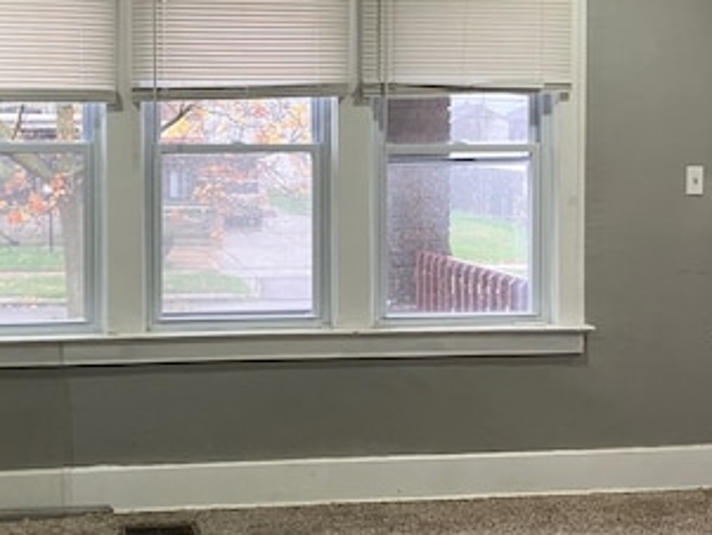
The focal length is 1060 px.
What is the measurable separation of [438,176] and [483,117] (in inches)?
11.4

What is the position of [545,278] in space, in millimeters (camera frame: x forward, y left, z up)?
(4286, -725, -36)

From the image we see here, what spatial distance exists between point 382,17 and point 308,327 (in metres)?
1.19

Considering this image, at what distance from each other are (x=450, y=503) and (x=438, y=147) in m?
1.33

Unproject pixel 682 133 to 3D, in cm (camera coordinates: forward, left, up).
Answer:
(431, -125, 53)

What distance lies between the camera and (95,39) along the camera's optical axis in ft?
11.9

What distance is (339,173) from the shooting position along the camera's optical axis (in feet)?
13.0

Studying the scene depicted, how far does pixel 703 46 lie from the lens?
169 inches

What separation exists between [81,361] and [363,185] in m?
1.22

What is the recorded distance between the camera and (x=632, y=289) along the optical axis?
432cm

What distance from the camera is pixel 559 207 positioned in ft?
13.8

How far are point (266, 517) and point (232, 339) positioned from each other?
64 centimetres

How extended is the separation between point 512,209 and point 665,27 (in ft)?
3.00

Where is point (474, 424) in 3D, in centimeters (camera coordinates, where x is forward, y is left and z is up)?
(421, -44, -60)

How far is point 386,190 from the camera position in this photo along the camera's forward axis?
4072mm

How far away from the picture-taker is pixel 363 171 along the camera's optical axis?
4.00 m

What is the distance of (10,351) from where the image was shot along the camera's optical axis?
3.69 metres

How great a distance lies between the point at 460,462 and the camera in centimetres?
419
